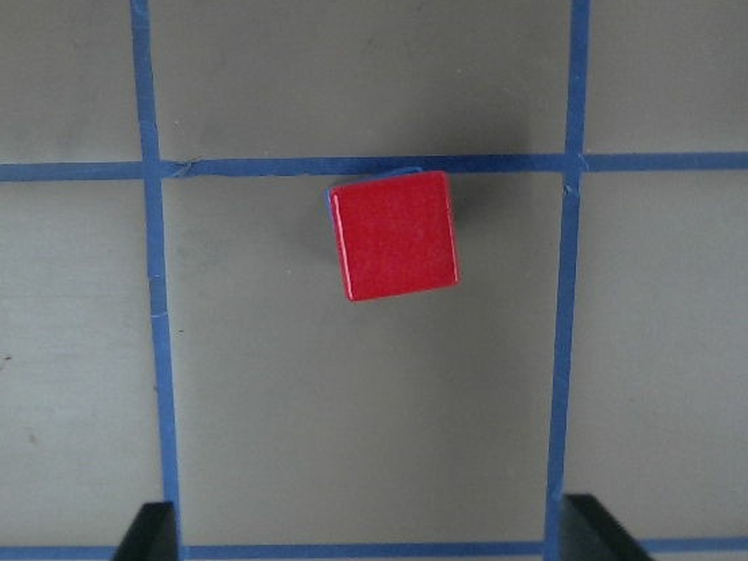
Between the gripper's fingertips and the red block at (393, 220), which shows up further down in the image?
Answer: the gripper's fingertips
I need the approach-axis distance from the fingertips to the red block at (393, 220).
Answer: 15.4 centimetres
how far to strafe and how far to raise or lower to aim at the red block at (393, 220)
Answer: right by 2.5 centimetres and up by 7.2 centimetres
